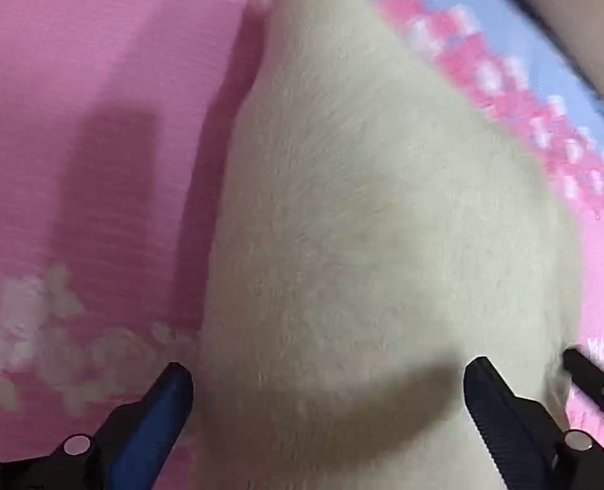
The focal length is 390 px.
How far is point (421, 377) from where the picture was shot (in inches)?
5.04

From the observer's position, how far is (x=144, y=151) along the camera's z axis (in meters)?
0.137

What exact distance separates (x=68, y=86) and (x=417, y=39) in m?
0.217

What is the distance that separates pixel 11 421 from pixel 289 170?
0.134m

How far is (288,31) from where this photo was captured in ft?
0.472

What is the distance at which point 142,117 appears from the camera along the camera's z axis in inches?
5.41

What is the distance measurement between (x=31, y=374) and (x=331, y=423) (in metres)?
0.104

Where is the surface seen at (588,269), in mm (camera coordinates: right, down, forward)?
(322, 25, 349)

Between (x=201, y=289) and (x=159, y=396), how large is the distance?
0.175 ft

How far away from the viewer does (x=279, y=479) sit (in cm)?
10.7

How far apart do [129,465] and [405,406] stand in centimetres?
9.1

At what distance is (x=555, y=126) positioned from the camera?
0.341 meters

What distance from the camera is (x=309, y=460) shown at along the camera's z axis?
109 millimetres

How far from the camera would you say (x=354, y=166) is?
13.5 centimetres

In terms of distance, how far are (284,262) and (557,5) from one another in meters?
0.493

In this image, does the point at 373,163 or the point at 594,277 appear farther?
the point at 594,277

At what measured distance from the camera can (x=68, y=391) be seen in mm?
110

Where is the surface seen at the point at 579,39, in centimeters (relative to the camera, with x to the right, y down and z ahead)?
(36.4, -28.3, 36.4)

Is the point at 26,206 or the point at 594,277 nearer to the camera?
the point at 26,206

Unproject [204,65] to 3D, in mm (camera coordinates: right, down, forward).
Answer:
(-43, -79, 153)

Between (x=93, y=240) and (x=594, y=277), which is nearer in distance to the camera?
(x=93, y=240)
